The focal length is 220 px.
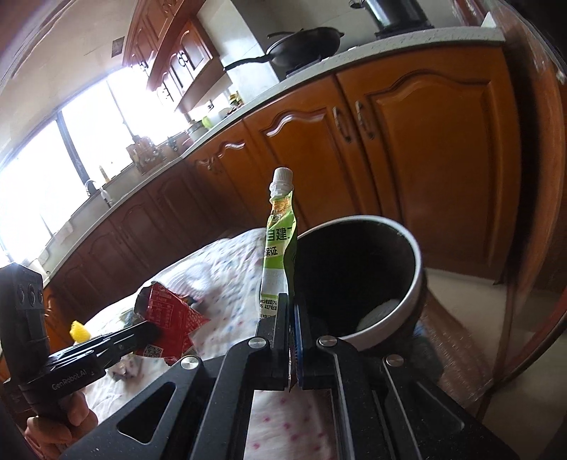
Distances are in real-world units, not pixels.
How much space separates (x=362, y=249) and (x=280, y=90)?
52.3 cm

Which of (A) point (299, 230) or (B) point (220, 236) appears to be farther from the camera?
(B) point (220, 236)

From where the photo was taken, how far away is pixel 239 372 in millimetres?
63

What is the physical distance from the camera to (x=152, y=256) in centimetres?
132.8

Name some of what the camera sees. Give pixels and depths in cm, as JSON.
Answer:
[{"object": "green spouted drink pouch", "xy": [278, 243], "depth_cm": 13.4}, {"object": "red wrapper", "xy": [169, 318], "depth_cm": 16.6}]

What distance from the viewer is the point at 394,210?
60.3 centimetres

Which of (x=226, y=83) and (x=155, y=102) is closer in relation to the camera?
(x=226, y=83)

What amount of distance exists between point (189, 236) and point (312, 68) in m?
1.39

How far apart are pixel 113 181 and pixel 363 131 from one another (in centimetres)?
190.9

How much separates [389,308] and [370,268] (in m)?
0.07

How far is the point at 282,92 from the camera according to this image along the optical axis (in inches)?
21.11

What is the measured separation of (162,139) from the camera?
60.43 inches

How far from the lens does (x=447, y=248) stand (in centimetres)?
53.9

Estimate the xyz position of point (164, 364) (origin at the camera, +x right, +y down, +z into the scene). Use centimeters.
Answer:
(-18.2, 18.0, 24.7)

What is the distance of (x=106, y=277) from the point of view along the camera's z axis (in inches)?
43.10

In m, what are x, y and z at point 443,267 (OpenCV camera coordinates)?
(0.519, 0.081, 0.592)

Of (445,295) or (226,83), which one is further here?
(226,83)

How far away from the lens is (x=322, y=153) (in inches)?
24.92
